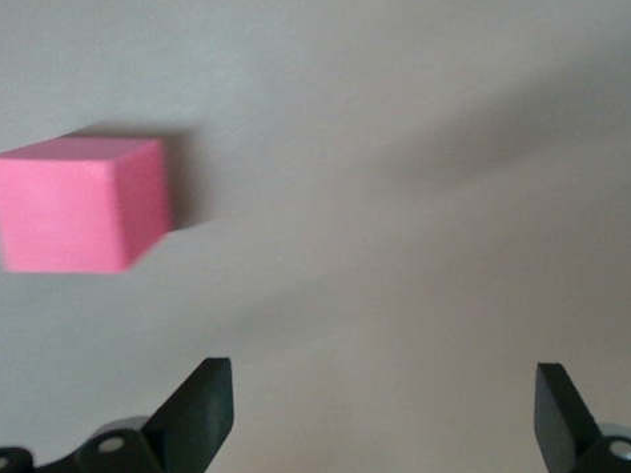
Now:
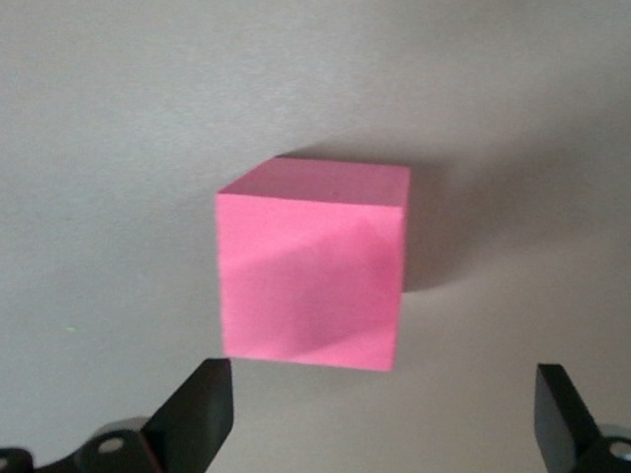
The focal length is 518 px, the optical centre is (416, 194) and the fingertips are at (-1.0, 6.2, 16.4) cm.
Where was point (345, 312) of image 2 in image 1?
[84, 235]
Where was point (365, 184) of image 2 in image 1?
[103, 150]
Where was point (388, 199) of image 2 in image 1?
[109, 157]
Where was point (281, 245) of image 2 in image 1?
[33, 192]
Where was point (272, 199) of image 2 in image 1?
[24, 160]
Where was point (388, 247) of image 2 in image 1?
[104, 188]
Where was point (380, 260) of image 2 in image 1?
[99, 197]
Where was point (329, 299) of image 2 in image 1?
[70, 227]
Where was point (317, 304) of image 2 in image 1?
[65, 231]
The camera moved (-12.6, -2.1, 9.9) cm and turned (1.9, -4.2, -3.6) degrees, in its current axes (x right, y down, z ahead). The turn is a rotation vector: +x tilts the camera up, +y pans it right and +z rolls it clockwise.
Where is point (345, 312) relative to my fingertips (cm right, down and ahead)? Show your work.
Match in image 1: (84, 235)
Lens distortion: small
With the camera's turn undone = (84, 235) rotated by (-1.9, 4.2, 3.6) degrees = (132, 231)
Shift in x = 132 - 345 = -213 px
Pixels from centre = 132 - 416 = -284 px
Depth = (focal length * move right - pixels from centre * move ahead) / shift = (518 * (-12.6) - (-284) * 9.9) / (-213) = (-6526.8 - (-2811.6)) / (-213) = -3715.2 / (-213) = 17.4 cm
Right of the camera = (x - centre x) * depth / focal length = (345 - 416) * 17.4 / 518 = -2.4 cm
Down from the camera = (y - centre y) * depth / focal length = (312 - 194) * 17.4 / 518 = 4.0 cm
From the fingertips = (right, down, depth) - fingertips = (-2.4, 4.0, 17.4) - (-1.0, 6.2, 16.4) = (-1.4, -2.2, 1.0) cm
Is that point where the fingertips would close? no
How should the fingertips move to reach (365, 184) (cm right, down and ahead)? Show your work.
Match in image 1: (103, 150)
Lens distortion: small
With the camera's turn undone = (103, 150) rotated by (-1.9, 4.2, 3.6) degrees = (156, 151)
Shift in x = 156 - 365 = -209 px
Pixels from centre = 156 - 416 = -260 px
Depth = (focal length * move right - pixels from centre * move ahead) / shift = (518 * (-12.6) - (-260) * 9.9) / (-209) = (-6526.8 - (-2574)) / (-209) = -3952.8 / (-209) = 18.9 cm
Right of the camera = (x - centre x) * depth / focal length = (365 - 416) * 18.9 / 518 = -1.9 cm
Down from the camera = (y - centre y) * depth / focal length = (184 - 194) * 18.9 / 518 = -0.4 cm
From the fingertips = (right, down, depth) - fingertips = (-1.9, -0.4, 18.9) - (-1.0, 6.2, 16.4) = (-0.9, -6.6, 2.5) cm
Is that point where the fingertips would close? no
